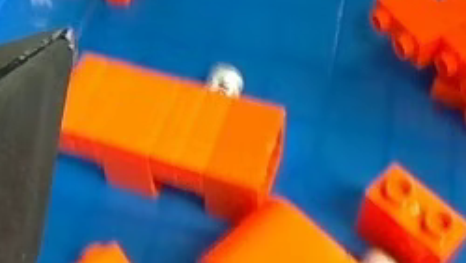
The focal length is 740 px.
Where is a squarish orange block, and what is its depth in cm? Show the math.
Location: (403, 221)
Edge pixels: (367, 191), (450, 260)
Apparent span = sqrt((450 - 367)^2 + (260 - 191)^2) = 108 px
True span ≈ 3.0 cm
Distance = focal length * true span / apparent span = 740 * 3.0 / 108 = 20.6 cm
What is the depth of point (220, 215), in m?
0.235
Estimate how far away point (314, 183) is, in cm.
24.6
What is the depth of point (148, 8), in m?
0.295
